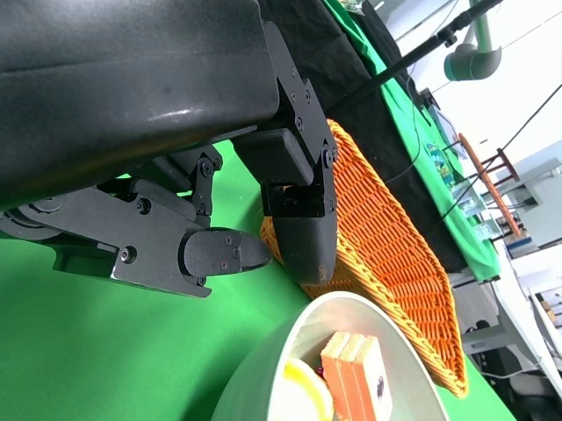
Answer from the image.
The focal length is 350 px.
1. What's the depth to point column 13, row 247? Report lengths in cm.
Its depth is about 17.9 centimeters.
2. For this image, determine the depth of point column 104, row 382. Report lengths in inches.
Looks like 7.3 inches.
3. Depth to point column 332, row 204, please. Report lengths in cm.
Roughly 13.4 centimeters.
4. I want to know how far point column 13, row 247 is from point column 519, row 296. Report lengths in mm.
Close to 1694 millimeters.
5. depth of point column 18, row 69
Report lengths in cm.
Its depth is about 4.4 centimeters.
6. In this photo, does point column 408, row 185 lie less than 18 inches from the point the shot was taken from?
No.
